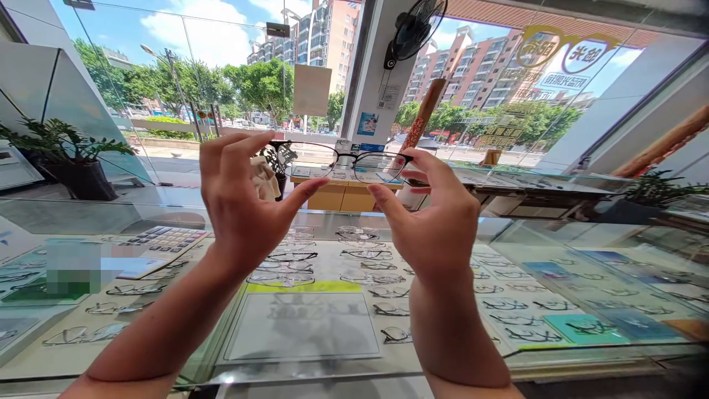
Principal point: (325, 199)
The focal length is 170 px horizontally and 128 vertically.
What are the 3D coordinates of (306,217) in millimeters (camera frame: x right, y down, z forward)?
(-258, 325, 2317)

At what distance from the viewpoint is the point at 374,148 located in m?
2.078

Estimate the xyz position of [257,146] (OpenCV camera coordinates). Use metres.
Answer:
(-0.054, -0.056, 0.138)

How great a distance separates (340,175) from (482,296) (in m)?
1.570

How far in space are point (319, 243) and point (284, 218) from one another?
25.44 inches

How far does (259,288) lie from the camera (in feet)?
1.812

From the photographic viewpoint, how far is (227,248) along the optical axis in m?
0.153

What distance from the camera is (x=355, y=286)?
0.591 metres

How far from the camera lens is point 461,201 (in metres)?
0.136

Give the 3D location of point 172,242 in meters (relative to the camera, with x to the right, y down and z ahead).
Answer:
(-0.401, 0.152, 0.450)

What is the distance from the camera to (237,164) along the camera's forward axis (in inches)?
5.05

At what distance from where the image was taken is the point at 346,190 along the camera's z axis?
1935 mm

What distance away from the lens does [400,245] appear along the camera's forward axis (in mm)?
163

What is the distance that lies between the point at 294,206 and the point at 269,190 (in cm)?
4.6

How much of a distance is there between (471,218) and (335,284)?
600 millimetres

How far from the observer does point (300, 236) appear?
54.4 centimetres
